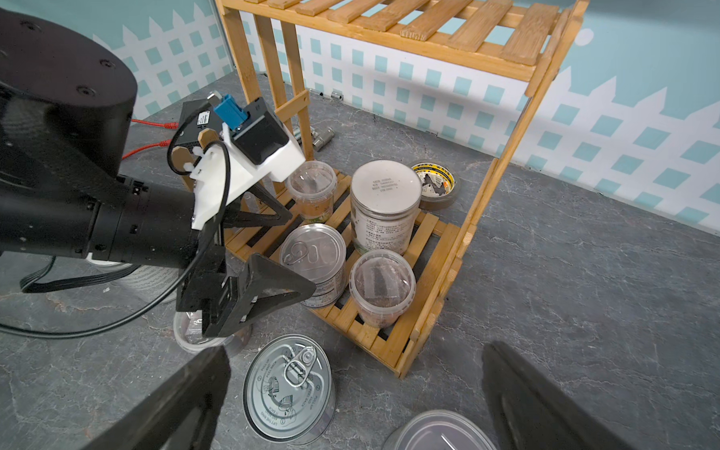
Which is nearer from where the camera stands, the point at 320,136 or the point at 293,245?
the point at 293,245

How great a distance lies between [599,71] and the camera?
16.40 inches

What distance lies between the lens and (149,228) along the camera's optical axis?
18.4cm

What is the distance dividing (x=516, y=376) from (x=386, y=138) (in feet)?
1.773

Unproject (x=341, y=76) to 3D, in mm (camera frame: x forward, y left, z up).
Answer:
(658, 48, 348)

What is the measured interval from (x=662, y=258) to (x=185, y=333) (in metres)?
0.647

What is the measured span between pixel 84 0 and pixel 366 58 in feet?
1.834

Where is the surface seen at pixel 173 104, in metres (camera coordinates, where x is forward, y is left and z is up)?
(0.646, 0.463, 0.279)

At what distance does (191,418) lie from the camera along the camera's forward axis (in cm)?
8.3

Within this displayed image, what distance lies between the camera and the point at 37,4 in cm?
44.4

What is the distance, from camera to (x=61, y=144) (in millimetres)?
122

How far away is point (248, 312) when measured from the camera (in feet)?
0.695

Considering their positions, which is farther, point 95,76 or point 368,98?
point 368,98

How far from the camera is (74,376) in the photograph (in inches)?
12.03

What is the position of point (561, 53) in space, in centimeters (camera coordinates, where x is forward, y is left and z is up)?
(14.2, -10.8, 8.6)

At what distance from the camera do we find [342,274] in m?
0.318

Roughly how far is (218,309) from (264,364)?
0.222 feet

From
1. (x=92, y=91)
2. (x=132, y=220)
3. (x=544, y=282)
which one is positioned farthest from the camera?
(x=544, y=282)

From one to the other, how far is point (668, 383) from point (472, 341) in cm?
21.2

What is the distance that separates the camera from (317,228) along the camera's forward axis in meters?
0.332

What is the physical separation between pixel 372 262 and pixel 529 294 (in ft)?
0.761

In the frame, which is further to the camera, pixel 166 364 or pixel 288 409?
pixel 166 364

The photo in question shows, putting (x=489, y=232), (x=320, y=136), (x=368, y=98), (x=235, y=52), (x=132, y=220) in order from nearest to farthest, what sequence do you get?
1. (x=132, y=220)
2. (x=235, y=52)
3. (x=489, y=232)
4. (x=320, y=136)
5. (x=368, y=98)
